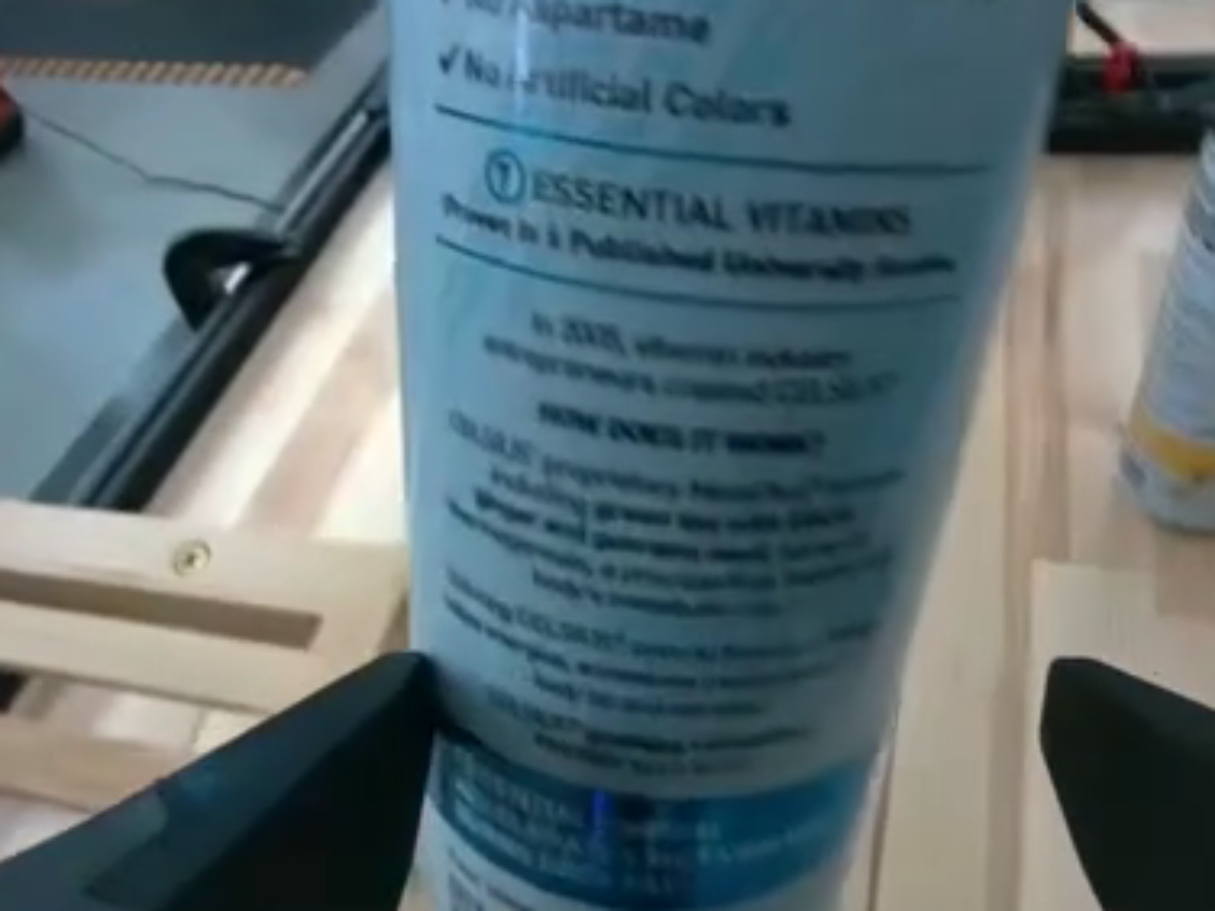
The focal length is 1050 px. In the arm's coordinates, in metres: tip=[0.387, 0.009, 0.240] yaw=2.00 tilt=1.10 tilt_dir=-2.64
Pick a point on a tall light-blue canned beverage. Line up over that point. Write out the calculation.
Tall light-blue canned beverage: at (715, 411)
Going straight down, the gripper lands at: (742, 698)
Gap right in the image ≈ 0.000 m
Gap up in the image ≈ -0.001 m
Image right, in the arm's axes = (cos(yaw), sin(yaw)) = (cos(2.00), sin(2.00)) = (-0.416, 0.909)
Image up, in the arm's axes = (-sin(yaw), cos(yaw)) = (-0.909, -0.416)
Move = gap right × image right + gap up × image up = 0.000 × (-0.416, 0.909) + (-0.001) × (-0.909, -0.416) = (0.001, 0.000) m
New position = tip + move = (0.387, 0.009) + (0.001, 0.000) = (0.388, 0.009) m
Length of the move = √(0.001² + 0.000²) = 0.001 m
Lined up to begin with (within 0.02 m)? 0.001 < 0.02, so yes
